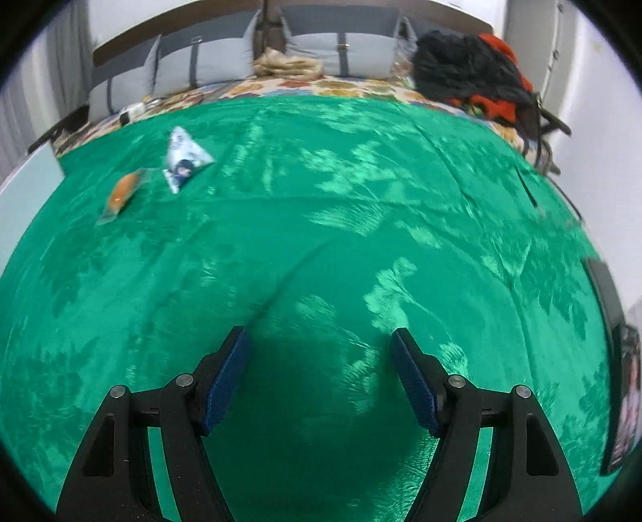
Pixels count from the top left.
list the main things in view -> A green patterned cloth, two small packets, grey cushions, a black and orange-red bundle, a tan cloth, a floral cover and the gripper fingers.
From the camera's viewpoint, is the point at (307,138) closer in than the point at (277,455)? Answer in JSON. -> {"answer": false}
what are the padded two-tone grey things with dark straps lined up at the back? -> cushions
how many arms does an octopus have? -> eight
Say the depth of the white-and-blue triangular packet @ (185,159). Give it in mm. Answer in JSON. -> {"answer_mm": 204}
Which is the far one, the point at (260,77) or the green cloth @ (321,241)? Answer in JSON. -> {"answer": "point at (260,77)"}
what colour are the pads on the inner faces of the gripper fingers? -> dark blue
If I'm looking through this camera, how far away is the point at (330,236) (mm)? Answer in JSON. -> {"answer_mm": 170}
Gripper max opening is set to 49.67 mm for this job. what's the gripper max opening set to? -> 49.67 mm
